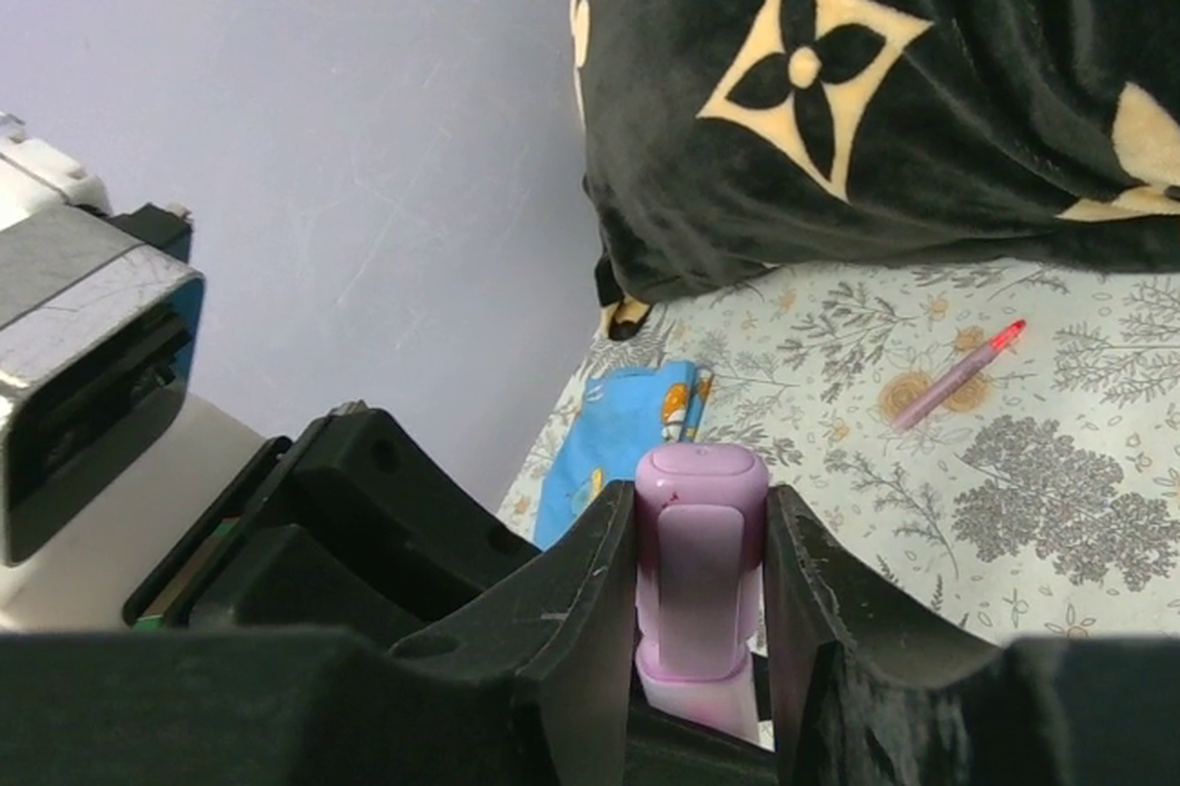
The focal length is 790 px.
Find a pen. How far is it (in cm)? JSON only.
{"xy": [984, 353], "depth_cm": 49.5}
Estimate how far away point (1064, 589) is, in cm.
40.7
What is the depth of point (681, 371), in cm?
63.6
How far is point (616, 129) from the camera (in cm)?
57.7
